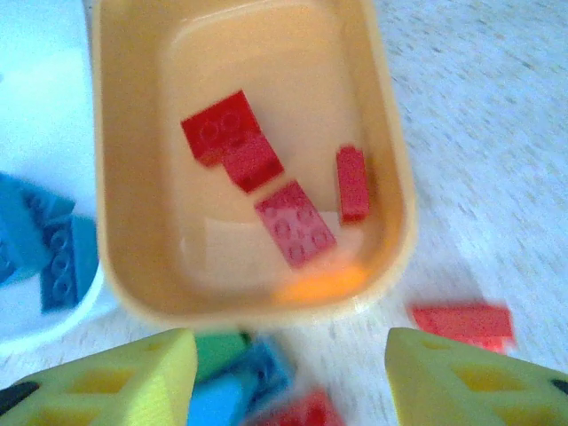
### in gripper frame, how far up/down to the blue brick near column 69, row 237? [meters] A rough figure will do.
Down: 0.05 meters

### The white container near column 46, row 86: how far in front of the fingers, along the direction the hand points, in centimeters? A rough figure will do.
25 centimeters

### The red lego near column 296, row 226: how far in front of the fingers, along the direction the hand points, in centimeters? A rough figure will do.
12 centimeters

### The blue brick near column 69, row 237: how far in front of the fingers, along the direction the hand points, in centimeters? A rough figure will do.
14 centimeters

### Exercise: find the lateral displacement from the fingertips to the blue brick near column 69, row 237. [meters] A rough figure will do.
Left: 0.15 meters

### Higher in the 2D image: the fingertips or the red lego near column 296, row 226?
The red lego near column 296, row 226

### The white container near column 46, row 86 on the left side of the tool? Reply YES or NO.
YES

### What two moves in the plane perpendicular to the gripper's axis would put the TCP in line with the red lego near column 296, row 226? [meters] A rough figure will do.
Right: 0.01 meters; down: 0.03 meters

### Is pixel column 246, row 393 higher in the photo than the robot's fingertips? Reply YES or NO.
NO

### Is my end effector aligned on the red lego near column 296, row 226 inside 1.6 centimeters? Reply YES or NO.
NO

